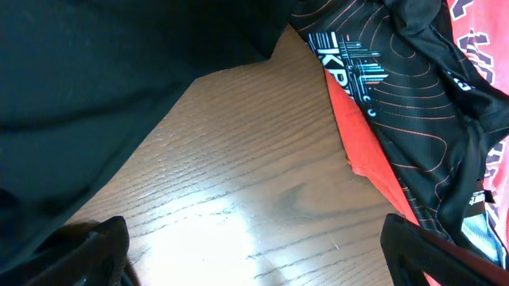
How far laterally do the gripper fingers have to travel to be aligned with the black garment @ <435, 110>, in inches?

5.7 inches right

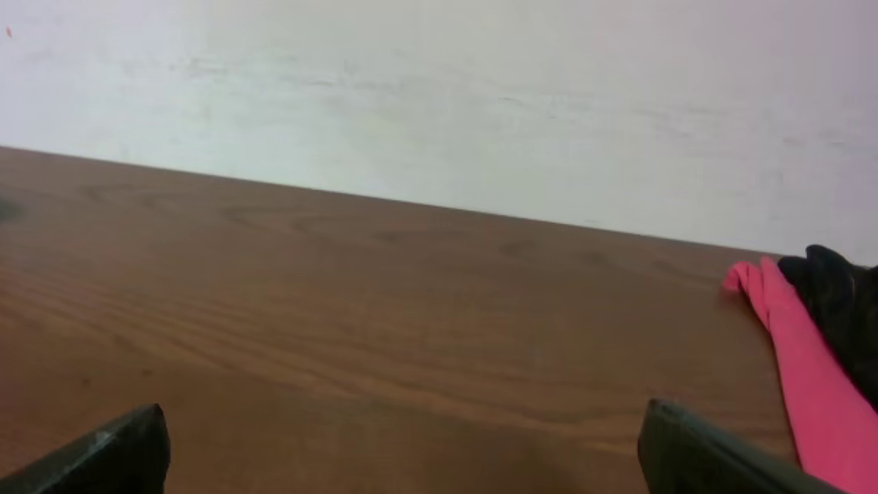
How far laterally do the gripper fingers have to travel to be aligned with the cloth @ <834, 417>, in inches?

11.7 inches right

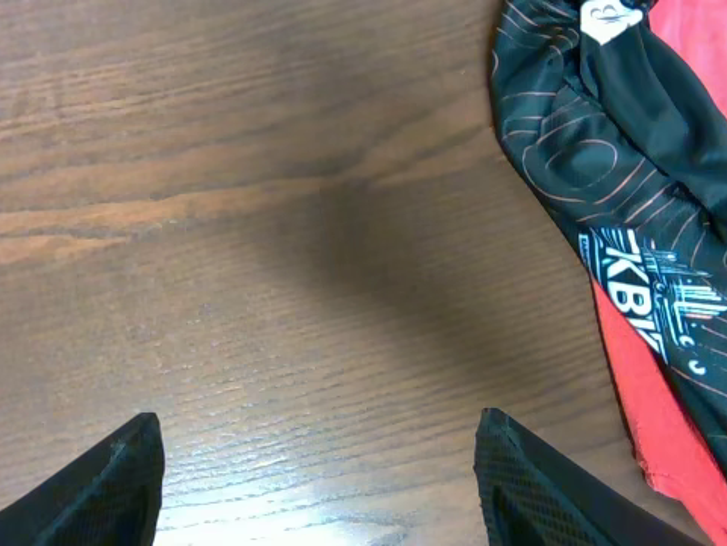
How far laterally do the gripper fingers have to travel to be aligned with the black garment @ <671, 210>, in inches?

7.1 inches right

